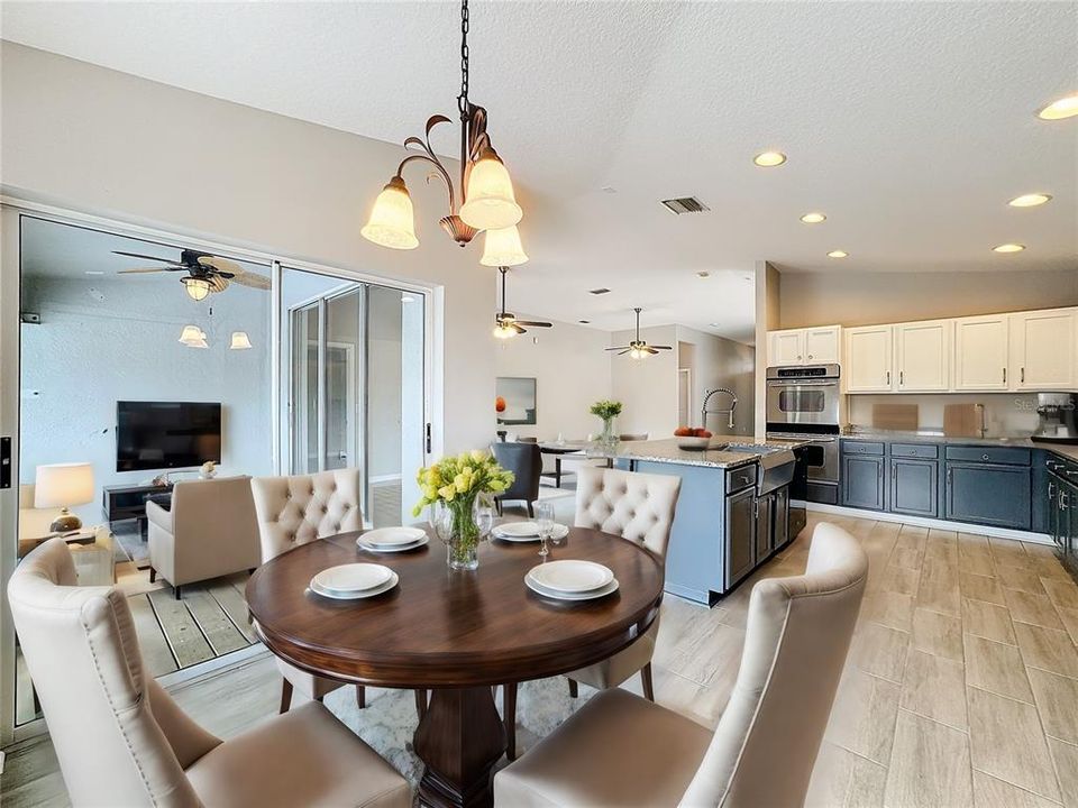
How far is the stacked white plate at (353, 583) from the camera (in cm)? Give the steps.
Edge pixels: (308, 586), (398, 577)
Actual size ~ 25.8 cm
Apparent size = sqrt((398 - 308)**2 + (586 - 577)**2) = 90 px
Focal length ~ 480 px
Depth = focal length * actual size / apparent size = 480 * 25.8 / 90 = 137.6 cm
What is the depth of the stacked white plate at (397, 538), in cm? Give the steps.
Edge pixels: (356, 542), (429, 538)
Actual size ~ 27.5 cm
Apparent size = sqrt((429 - 356)**2 + (542 - 538)**2) = 73 px
Depth = focal length * actual size / apparent size = 480 * 27.5 / 73 = 180.8 cm
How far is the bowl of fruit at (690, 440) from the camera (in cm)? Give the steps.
Edge pixels: (674, 435), (711, 436)
Actual size ~ 30.3 cm
Apparent size = sqrt((711 - 674)**2 + (436 - 435)**2) = 37 px
Depth = focal length * actual size / apparent size = 480 * 30.3 / 37 = 393.1 cm
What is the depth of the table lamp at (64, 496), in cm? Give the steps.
Edge pixels: (64, 463), (64, 533)
Actual size ~ 30.0 cm
Apparent size = 533 - 463 = 70 px
Depth = focal length * actual size / apparent size = 480 * 30.0 / 70 = 205.7 cm
